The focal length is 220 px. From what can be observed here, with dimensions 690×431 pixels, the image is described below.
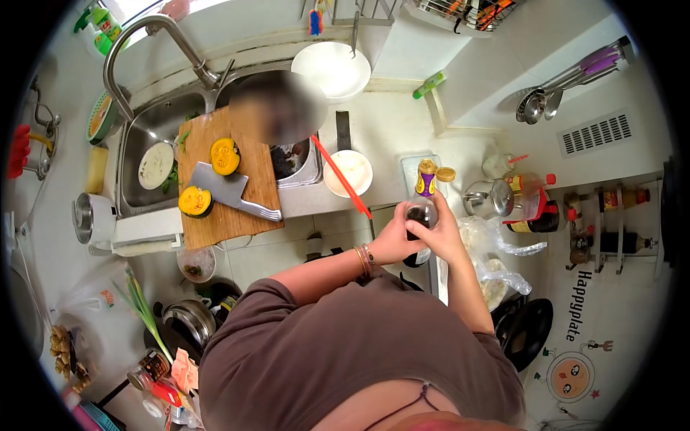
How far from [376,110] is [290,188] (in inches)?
13.22

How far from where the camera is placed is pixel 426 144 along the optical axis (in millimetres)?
613

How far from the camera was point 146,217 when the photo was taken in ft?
1.611

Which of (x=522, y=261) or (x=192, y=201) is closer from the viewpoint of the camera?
(x=192, y=201)

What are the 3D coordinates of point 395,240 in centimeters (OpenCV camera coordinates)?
(9.5, 5.1, 37.0)

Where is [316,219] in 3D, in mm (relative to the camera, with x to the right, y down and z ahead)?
(-146, 52, 1367)

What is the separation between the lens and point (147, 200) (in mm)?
618

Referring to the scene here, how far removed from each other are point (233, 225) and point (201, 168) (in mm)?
192

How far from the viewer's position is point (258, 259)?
127.8 centimetres

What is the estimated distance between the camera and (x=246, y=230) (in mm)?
506

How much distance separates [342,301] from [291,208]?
34.3cm

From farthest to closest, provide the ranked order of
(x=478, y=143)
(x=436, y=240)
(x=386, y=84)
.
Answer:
(x=478, y=143) > (x=386, y=84) > (x=436, y=240)

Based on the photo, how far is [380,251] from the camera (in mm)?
367

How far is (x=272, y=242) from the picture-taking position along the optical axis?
1.286 m

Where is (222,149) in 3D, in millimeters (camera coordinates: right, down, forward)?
(-294, -154, 480)

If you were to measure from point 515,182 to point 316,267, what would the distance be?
636 mm

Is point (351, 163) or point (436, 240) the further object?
point (351, 163)

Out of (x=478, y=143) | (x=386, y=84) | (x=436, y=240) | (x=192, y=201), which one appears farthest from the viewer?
(x=478, y=143)

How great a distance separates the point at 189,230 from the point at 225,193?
14.5 cm

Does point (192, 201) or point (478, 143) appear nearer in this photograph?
point (192, 201)

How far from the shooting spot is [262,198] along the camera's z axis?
52.0cm

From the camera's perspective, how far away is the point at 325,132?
0.565 m

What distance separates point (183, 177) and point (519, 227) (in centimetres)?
106.2
